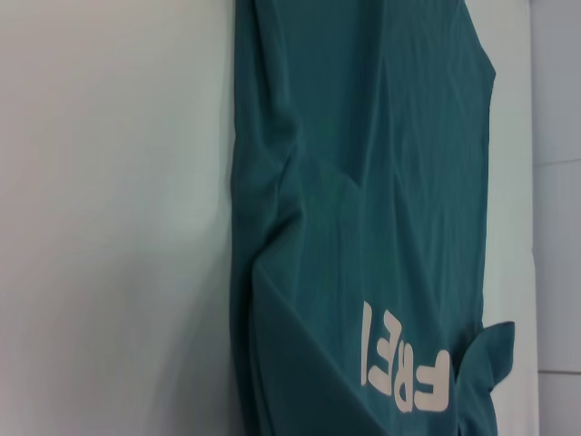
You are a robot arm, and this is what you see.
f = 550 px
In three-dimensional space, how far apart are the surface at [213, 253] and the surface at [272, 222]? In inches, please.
1.4 in
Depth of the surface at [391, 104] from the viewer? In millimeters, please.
417 mm
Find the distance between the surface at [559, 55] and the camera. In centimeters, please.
112.1 cm
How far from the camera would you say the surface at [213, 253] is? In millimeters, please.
250 mm
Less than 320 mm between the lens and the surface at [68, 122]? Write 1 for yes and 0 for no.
1
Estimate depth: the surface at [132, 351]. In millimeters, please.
207 mm
